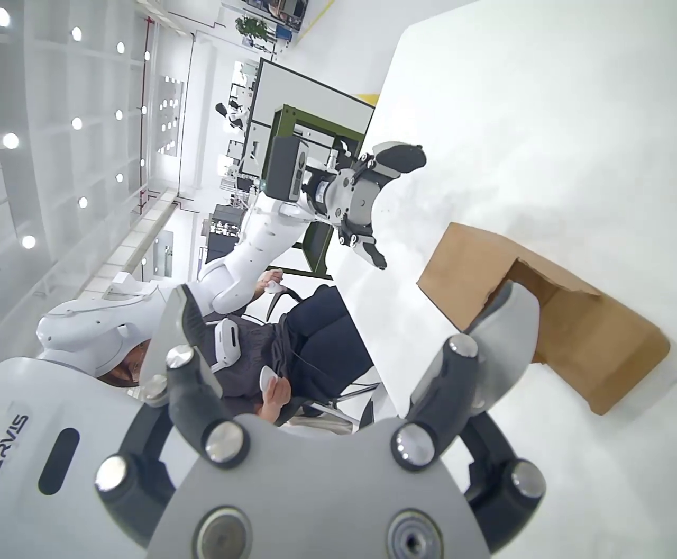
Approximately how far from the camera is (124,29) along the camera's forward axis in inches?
164.64

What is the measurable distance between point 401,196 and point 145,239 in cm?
645.1

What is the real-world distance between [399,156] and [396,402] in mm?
383

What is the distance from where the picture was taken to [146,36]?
4856 mm

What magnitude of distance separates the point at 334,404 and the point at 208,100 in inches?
268.12

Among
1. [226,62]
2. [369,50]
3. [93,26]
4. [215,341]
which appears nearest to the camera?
[215,341]

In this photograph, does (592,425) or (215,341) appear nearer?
(592,425)

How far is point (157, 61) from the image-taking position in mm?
5139

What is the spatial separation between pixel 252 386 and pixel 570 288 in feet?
2.896

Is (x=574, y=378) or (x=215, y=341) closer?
(x=574, y=378)

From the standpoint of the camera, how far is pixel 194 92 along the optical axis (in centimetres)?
540.0

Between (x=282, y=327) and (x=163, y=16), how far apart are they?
700.4 cm

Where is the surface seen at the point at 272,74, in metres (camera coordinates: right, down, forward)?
(-0.369, -1.134, 1.457)

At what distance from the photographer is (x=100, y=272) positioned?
471.4 centimetres

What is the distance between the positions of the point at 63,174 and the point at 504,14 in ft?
19.015

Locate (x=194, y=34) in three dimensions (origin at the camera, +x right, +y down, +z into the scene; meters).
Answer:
(-2.947, -4.882, 4.967)

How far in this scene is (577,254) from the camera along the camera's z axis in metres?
0.215

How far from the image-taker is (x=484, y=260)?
0.215 metres

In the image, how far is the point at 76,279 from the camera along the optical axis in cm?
427.7

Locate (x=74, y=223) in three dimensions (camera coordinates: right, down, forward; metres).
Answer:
(-4.579, -0.739, 4.139)

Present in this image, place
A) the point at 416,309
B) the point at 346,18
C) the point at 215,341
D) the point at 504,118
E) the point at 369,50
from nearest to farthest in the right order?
the point at 504,118 → the point at 416,309 → the point at 215,341 → the point at 369,50 → the point at 346,18

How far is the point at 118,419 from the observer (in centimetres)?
31.5

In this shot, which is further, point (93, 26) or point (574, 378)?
point (93, 26)
